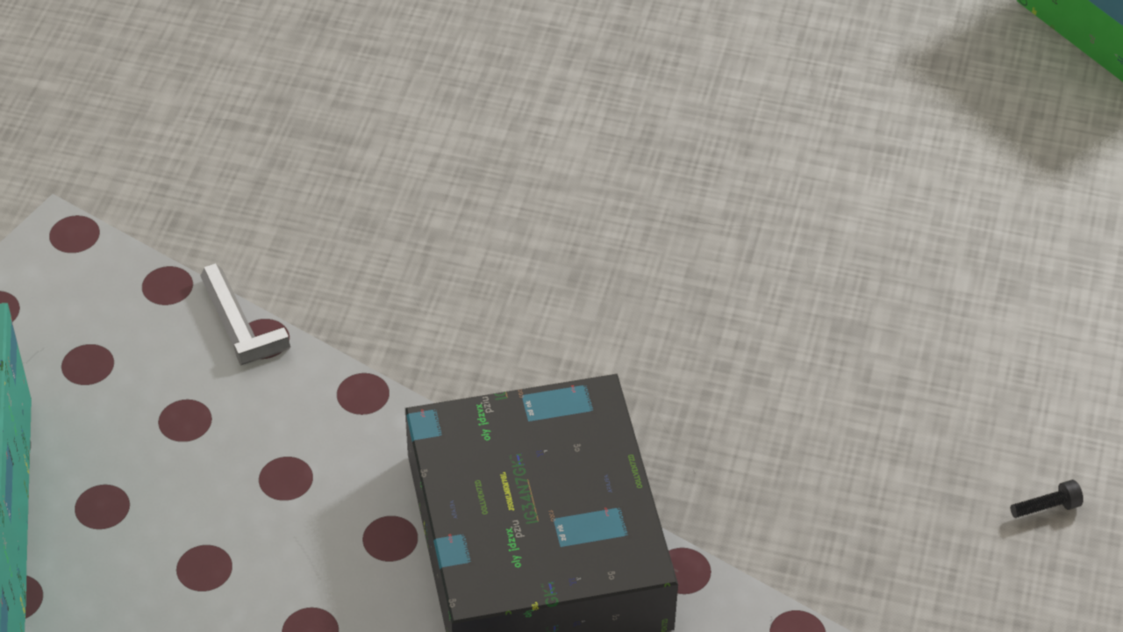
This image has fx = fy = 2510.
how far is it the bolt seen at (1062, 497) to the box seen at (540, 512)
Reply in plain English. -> I get 177 mm.
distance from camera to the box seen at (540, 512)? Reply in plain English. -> The camera is 803 mm from the box seen at (540, 512).
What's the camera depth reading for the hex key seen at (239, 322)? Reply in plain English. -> Estimated at 879 mm.
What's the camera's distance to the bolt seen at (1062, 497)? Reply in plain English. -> The camera is 837 mm from the bolt seen at (1062, 497).
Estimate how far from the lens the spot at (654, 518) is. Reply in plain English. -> I'd say 802 mm.
